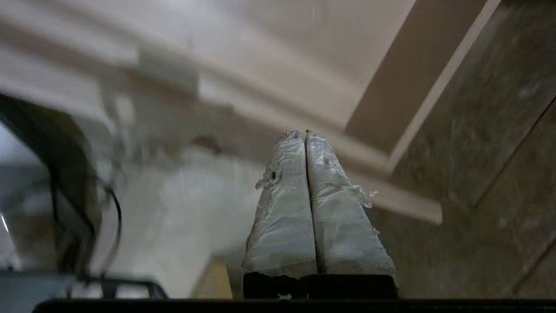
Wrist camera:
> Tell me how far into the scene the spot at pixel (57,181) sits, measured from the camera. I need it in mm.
395 millimeters, roughly.
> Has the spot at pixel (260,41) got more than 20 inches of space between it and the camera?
No.
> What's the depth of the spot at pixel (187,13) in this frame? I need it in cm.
Somewhere near 33.4 centimeters.
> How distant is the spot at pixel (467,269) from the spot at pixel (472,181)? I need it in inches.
Best guess: 4.7 inches.
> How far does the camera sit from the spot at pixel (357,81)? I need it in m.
It's 0.436 meters away.
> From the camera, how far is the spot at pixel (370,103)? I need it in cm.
44.7 centimeters.
